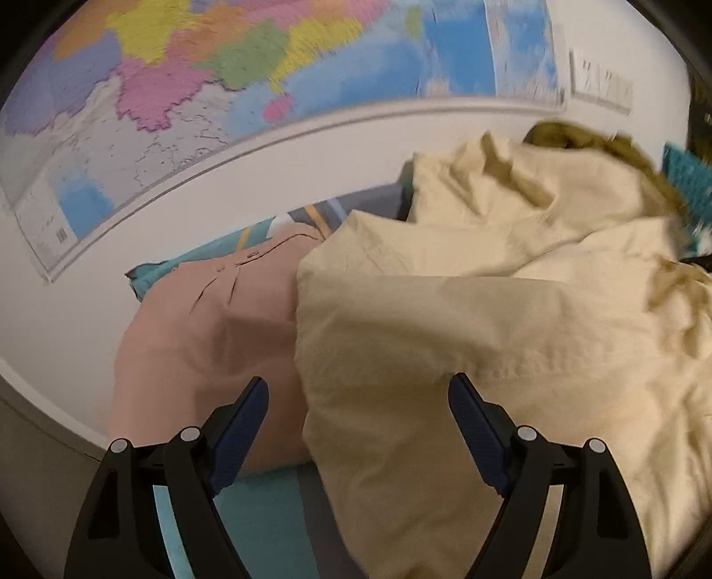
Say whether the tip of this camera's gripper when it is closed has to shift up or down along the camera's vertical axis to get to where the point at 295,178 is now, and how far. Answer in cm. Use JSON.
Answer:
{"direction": "up", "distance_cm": 18.6}

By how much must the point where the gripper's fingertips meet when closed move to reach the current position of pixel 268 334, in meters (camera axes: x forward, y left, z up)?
(0.081, 0.071, 0.010)

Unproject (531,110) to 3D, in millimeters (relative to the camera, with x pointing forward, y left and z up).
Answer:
(266, -259, 287)

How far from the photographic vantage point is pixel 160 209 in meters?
0.27

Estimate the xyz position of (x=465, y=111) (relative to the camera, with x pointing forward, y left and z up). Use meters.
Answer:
(0.270, -0.141, 0.249)

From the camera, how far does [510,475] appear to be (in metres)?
0.05

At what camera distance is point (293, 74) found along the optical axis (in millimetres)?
210

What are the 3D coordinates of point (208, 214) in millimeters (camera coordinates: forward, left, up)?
(303, 190, 114)

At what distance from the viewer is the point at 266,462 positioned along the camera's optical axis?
0.17 m

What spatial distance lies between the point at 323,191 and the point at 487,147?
0.758ft

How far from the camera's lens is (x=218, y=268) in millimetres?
320

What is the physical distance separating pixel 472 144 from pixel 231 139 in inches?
12.15

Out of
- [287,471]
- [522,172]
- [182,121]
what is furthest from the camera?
[522,172]

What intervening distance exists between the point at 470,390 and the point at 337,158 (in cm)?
29.7

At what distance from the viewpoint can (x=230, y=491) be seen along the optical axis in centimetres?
16.7

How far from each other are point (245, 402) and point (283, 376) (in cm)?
10.3

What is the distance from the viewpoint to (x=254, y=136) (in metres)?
0.25

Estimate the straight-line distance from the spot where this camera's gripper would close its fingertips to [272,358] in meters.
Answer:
0.10

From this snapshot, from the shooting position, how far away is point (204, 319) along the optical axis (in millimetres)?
237

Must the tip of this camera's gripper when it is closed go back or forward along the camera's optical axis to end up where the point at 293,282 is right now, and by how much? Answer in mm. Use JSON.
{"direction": "forward", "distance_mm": 123}

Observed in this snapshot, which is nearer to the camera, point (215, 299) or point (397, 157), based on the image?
point (215, 299)

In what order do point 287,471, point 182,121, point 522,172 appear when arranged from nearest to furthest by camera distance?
point 287,471 < point 182,121 < point 522,172

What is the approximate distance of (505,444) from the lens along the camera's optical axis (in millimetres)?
64

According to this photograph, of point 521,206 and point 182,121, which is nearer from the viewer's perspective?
point 182,121

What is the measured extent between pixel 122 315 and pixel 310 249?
1.263ft

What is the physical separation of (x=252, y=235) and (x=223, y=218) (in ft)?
0.15

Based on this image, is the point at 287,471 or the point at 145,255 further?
the point at 145,255
